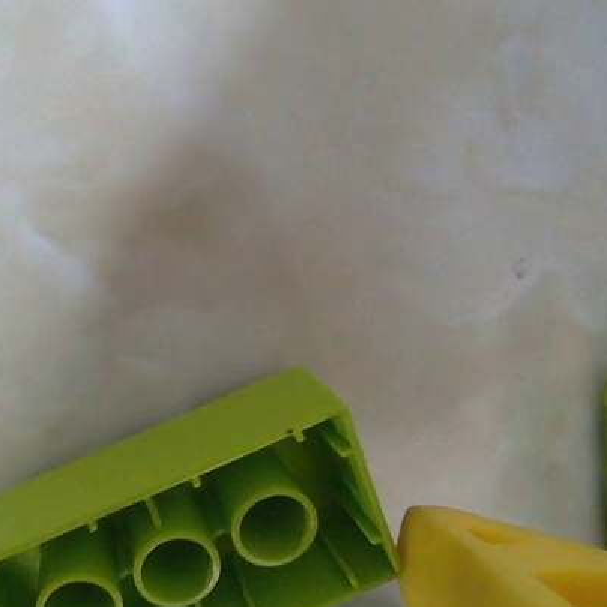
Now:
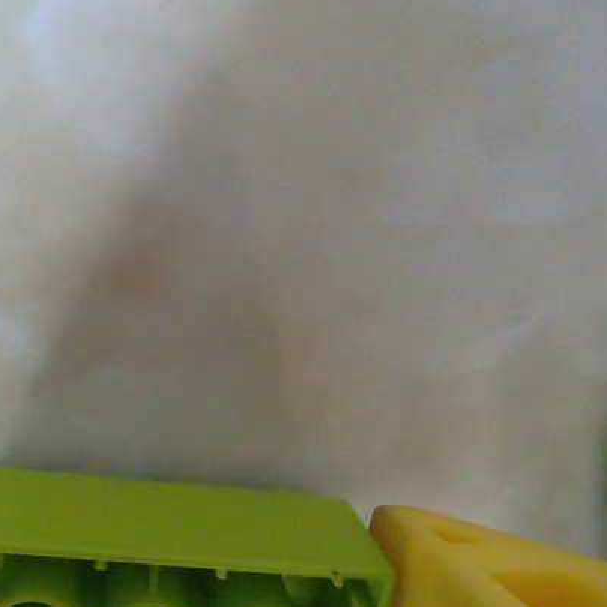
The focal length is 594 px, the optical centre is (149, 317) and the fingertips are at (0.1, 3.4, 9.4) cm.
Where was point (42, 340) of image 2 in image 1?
[97, 281]
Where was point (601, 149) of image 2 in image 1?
[599, 125]
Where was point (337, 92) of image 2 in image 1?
[369, 61]
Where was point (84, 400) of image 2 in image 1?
[134, 341]
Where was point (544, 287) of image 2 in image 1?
[545, 247]
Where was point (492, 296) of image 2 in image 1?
[498, 254]
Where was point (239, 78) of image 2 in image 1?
[286, 42]
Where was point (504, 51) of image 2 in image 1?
[516, 33]
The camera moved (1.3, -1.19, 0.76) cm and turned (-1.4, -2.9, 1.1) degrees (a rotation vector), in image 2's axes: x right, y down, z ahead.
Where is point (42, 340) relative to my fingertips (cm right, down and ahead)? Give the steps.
Same point in image 1: (97, 281)
Lens distortion: small
Corrected for the turn = (97, 281) rotated by (1.4, 2.9, -1.1) degrees = (126, 267)
Disparity in x = 126 - 42 = 84 px
Pixels from centre = 126 - 149 = -23 px
Depth = (focal length · move right - pixels from centre · move ahead) / disparity = (594 · 1.3 - (-23) · 0.76) / 84 = (772.2 - (-17.48)) / 84 = 789.68 / 84 = 9.4 cm
Right of the camera = (x - centre x) · depth / focal length = (42 - 149) · 9.4 / 594 = -1.7 cm
Down from the camera = (y - centre y) · depth / focal length = (340 - 317) · 9.4 / 594 = 0.4 cm
Offset = (right, down, depth) - fingertips = (-1.7, 0.4, 9.4) - (0.1, 3.4, 9.4) = (-1.8, -3.0, 0.0) cm
If I closed now, would that point be between the fingertips? no
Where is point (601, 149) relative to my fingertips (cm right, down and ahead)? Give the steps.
Same point in image 1: (599, 125)
Lens distortion: small
Corrected for the turn = (599, 125) rotated by (1.4, 2.9, -1.1) degrees = (648, 91)
Disparity in y = 91 - 149 = -58 px
Pixels from centre = 91 - 317 = -226 px
Depth = (focal length · move down - pixels from centre · move ahead) / disparity = (594 · (-1.19) - (-226) · 0.76) / (-58) = (-706.86 - (-171.76)) / (-58) = -535.1 / (-58) = 9.2 cm
Right of the camera = (x - centre x) · depth / focal length = (601 - 149) · 9.2 / 594 = 7.0 cm
Down from the camera = (y - centre y) · depth / focal length = (149 - 317) · 9.2 / 594 = -2.6 cm
Offset = (right, down, depth) - fingertips = (7.0, -2.6, 9.2) - (0.1, 3.4, 9.4) = (6.9, -6.0, -0.2) cm
If I closed now, would that point be between the fingertips? no
